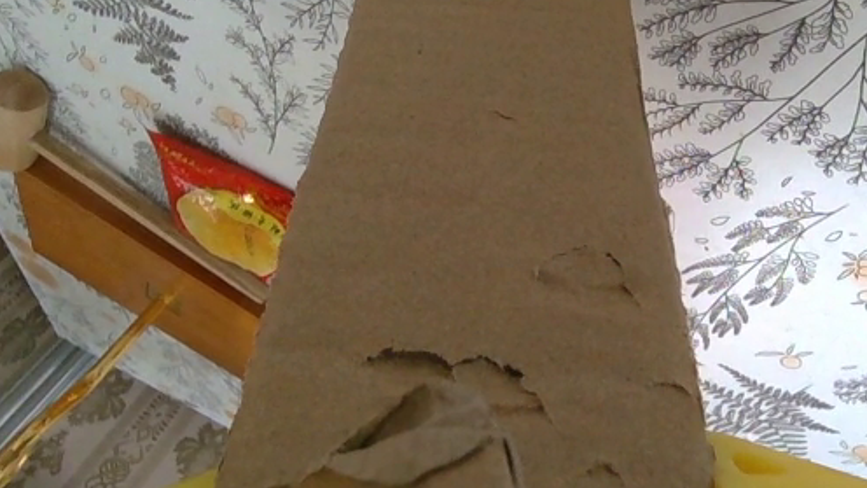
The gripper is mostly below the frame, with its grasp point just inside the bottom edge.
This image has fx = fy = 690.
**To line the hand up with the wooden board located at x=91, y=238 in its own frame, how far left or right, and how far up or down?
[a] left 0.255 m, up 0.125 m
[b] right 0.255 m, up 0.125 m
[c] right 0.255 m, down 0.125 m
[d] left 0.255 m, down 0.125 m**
d

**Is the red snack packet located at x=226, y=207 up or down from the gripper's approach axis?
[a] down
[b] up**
a

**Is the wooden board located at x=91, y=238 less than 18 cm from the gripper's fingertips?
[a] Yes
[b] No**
b

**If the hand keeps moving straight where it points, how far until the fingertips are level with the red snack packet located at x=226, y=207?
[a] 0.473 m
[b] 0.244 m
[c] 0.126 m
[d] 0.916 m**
b

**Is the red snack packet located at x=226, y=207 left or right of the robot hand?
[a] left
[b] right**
a

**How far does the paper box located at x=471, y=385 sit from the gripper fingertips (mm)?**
26 mm

